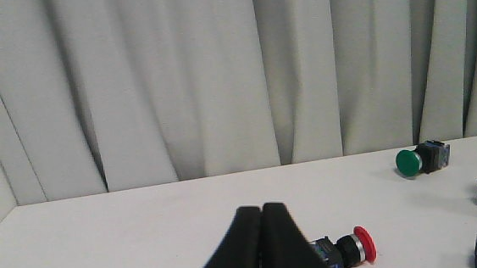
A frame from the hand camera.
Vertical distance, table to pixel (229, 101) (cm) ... 12
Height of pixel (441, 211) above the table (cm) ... 0
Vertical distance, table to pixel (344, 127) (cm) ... 5
